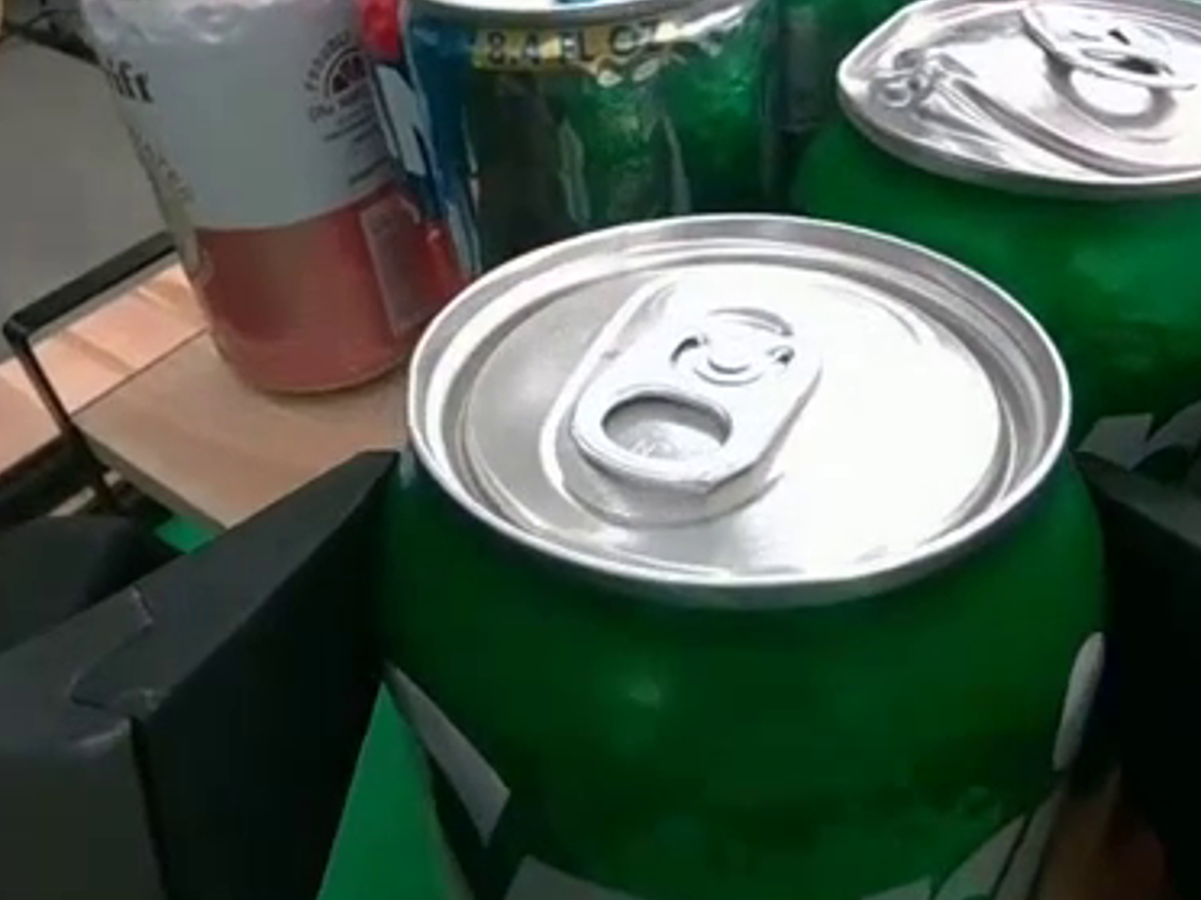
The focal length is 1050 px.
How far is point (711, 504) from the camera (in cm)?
7.6
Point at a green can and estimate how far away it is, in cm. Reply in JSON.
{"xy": [744, 533], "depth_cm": 7.5}
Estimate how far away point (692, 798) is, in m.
0.072
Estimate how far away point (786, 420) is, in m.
0.081
